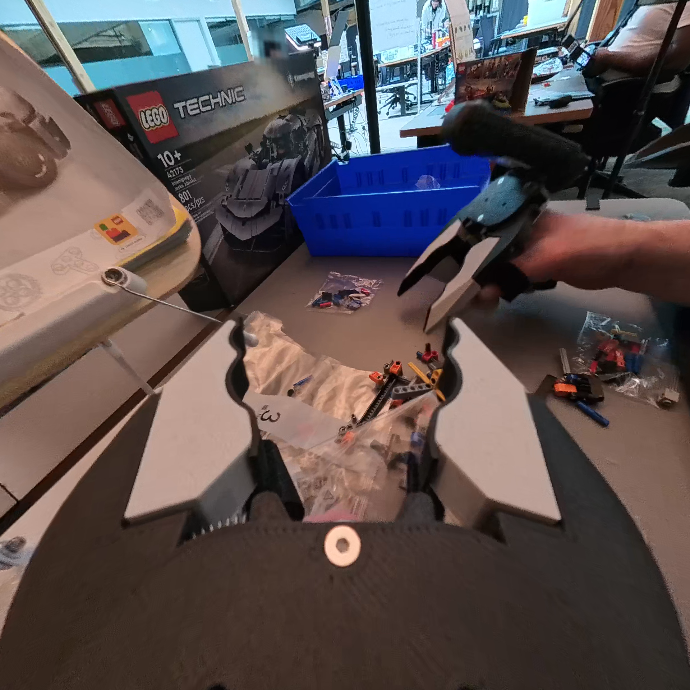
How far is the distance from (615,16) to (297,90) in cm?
374.2

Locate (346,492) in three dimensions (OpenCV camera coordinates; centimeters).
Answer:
(0.1, 11.4, 22.4)

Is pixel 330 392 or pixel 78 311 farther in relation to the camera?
pixel 330 392

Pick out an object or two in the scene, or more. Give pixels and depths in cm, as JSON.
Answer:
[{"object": "blue bin", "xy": [373, 224], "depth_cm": 43.2}, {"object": "dark set box", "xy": [231, 156], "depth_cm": 39.4}, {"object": "open manual", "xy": [74, 209], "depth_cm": 16.8}, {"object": "grey table", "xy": [373, 328], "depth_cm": 35.7}]

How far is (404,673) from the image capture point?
1.46 inches

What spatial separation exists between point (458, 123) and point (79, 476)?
45.4 cm

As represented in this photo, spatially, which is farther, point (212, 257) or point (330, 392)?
point (212, 257)

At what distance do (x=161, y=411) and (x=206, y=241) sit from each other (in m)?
0.37

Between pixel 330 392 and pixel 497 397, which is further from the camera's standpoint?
pixel 330 392

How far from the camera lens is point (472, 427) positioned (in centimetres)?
7.5

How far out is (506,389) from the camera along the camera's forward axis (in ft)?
0.28

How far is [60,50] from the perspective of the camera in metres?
4.08

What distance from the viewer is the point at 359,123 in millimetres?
3700

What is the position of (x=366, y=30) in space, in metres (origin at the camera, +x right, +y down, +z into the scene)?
(0.081, -1.178, 1.083)

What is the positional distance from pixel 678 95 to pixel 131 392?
7.228 ft

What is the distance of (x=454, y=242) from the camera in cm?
30.9

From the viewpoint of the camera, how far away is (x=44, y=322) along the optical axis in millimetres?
139

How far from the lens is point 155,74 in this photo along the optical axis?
486.8cm
